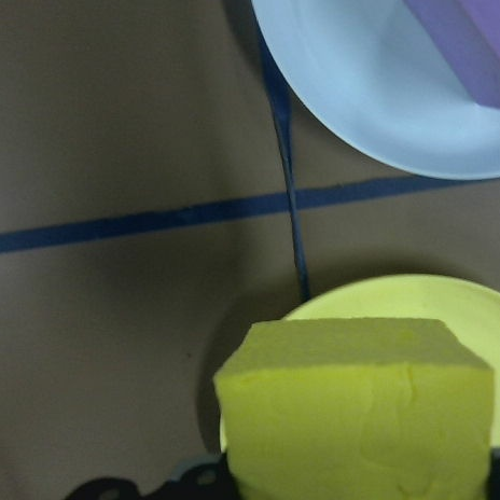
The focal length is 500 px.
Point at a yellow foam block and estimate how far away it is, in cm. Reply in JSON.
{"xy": [344, 408], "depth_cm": 10.8}
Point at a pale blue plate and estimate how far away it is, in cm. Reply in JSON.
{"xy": [353, 53], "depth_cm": 21.6}
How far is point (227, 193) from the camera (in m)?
0.237
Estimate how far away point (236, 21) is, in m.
0.213
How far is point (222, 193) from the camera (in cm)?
23.7
